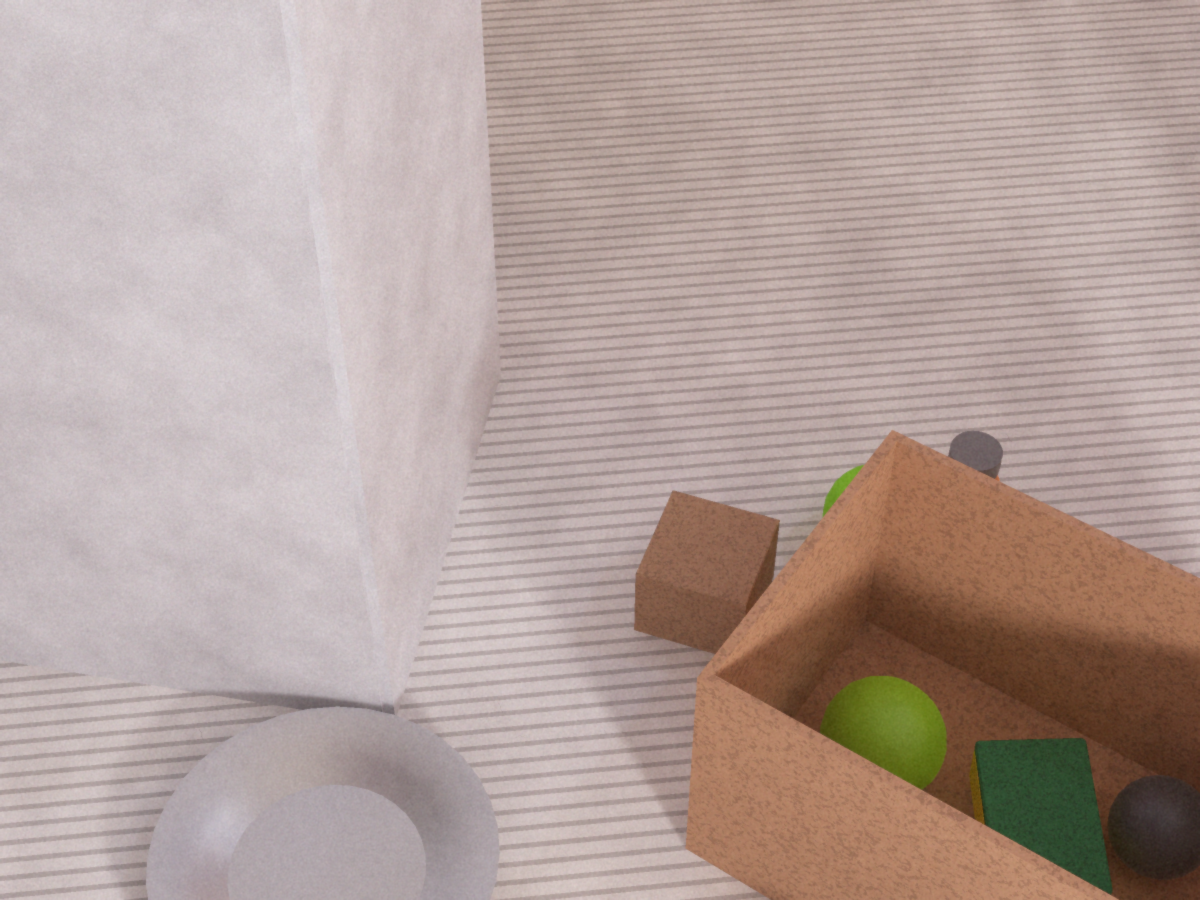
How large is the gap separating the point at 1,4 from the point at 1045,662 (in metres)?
0.67

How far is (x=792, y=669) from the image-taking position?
111.1cm

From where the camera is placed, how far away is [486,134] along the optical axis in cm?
118.5

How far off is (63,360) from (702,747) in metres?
0.38

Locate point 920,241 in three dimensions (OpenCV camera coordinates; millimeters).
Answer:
(234, -152, 1437)

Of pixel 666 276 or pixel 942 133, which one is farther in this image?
pixel 942 133

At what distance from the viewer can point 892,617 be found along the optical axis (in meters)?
1.19

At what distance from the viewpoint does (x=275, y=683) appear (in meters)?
1.15

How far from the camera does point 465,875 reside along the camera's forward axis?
108.3 centimetres

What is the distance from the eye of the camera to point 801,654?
1.11 metres

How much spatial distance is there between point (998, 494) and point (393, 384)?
330 millimetres

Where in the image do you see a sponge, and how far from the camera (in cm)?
(1043, 801), 107.5 cm

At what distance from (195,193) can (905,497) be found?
0.45 meters

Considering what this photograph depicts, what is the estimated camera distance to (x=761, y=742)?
98.6cm

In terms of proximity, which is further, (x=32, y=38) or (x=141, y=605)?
(x=141, y=605)

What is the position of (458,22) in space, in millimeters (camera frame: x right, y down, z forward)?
(-77, -231, 1068)

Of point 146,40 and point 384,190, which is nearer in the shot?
point 146,40

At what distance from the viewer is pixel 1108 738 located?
114.5cm
